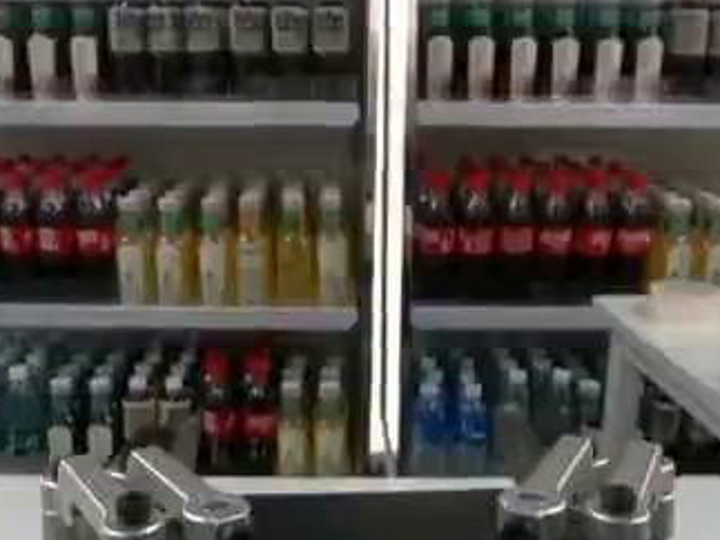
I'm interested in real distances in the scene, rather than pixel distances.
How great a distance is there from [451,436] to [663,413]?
15.63 inches

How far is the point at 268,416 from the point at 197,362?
0.204 meters

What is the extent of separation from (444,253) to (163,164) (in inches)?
27.07

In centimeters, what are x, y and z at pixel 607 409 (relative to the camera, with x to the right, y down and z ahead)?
(39.8, 22.5, 120.1)

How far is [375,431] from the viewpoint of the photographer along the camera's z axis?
125.2 cm

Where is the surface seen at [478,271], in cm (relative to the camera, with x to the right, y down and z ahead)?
(21.3, 0.2, 135.1)

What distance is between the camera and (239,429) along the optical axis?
136.3 cm

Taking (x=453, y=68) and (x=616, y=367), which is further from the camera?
(x=453, y=68)

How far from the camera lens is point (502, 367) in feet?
4.611

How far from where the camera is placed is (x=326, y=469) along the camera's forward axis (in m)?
1.372

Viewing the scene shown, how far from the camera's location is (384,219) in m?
1.166

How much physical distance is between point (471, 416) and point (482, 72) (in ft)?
2.015

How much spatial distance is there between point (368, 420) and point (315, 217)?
37.2 cm

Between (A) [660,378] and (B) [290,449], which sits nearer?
(A) [660,378]

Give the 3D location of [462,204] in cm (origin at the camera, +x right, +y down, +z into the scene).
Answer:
(18.2, -11.7, 133.0)

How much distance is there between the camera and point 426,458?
1363mm

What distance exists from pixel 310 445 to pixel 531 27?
33.27 inches

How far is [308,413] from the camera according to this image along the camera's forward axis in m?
1.380

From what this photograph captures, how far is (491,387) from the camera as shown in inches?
55.22

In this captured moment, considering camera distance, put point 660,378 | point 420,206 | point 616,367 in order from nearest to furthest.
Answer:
1. point 660,378
2. point 616,367
3. point 420,206

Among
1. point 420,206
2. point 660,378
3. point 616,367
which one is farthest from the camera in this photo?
point 420,206

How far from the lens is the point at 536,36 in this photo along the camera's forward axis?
1.297m
